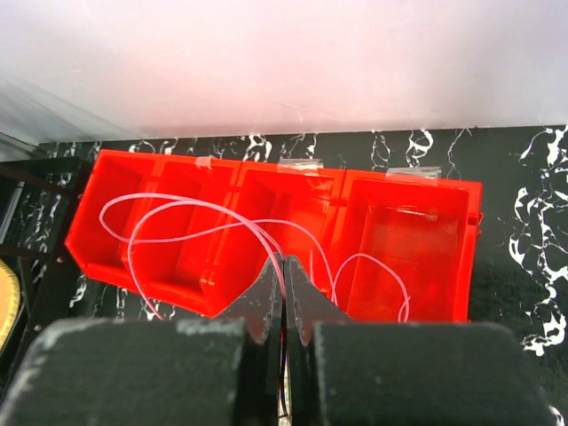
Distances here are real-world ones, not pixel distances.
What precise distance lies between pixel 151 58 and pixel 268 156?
7.28 inches

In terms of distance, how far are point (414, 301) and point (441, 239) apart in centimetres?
7.1

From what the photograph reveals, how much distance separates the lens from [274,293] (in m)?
0.099

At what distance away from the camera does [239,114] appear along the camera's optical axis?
44.1 centimetres

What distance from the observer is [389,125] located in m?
0.409

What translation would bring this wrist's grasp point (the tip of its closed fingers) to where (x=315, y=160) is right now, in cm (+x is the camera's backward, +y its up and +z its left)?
(-20.3, 7.7, -3.0)

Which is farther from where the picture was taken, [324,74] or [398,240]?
[398,240]

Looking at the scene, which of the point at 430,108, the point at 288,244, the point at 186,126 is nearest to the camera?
the point at 430,108

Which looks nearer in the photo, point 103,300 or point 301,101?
point 301,101

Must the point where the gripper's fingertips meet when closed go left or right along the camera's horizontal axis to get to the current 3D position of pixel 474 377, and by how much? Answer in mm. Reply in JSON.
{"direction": "right", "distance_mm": 19}

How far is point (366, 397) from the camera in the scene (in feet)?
0.099

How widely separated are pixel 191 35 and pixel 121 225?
0.319 metres

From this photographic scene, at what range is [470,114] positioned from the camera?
36.1 centimetres

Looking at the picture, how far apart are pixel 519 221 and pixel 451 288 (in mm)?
100

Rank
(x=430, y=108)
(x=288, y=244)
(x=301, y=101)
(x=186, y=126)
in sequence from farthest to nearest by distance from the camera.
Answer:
1. (x=186, y=126)
2. (x=288, y=244)
3. (x=301, y=101)
4. (x=430, y=108)

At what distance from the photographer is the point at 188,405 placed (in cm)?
3.0

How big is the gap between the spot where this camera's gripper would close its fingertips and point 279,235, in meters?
0.281

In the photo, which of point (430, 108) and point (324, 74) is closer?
point (324, 74)

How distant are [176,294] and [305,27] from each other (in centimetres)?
31.9

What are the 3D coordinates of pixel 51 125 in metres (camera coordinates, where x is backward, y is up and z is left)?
(-0.588, 0.156, 0.405)

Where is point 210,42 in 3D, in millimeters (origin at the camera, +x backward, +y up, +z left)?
(-319, 161, 71)

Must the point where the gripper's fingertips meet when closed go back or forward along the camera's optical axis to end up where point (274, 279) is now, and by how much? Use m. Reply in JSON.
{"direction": "back", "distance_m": 0.037}

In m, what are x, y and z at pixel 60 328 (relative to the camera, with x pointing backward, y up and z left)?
(-0.035, -0.011, 0.023)

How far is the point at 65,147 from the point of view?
657mm

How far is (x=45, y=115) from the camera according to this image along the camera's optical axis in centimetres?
54.8

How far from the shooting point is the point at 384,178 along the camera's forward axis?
32.1 cm

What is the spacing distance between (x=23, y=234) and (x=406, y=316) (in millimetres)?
670
